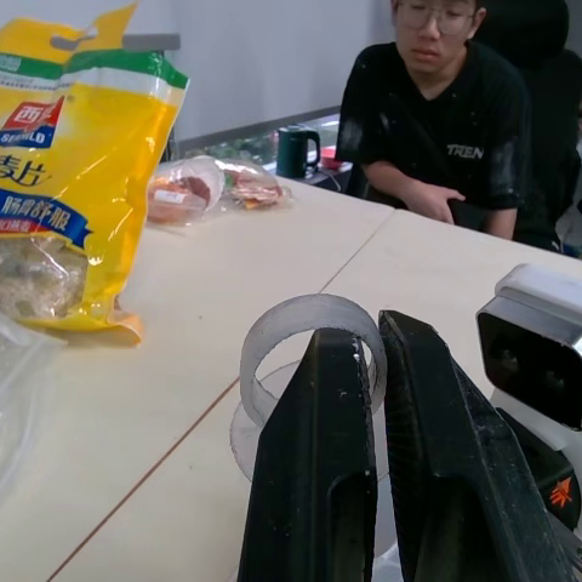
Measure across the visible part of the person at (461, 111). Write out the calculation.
Actual size ≈ 41.7 cm
Opposite edges: (348, 80), (531, 130)
Size in pixels = √((531 - 348)² + (130 - 80)²) = 190 px
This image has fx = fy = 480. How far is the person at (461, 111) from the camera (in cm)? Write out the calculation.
Distance from the camera = focal length × actual size / size in pixels = 480 × 41.7 / 190 = 105.3 cm
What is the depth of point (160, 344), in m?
0.428
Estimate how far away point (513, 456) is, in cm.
6.4
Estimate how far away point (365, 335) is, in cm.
8.8
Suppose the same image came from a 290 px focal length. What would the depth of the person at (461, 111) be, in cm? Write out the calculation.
Distance from the camera = focal length × actual size / size in pixels = 290 × 41.7 / 190 = 63.6 cm
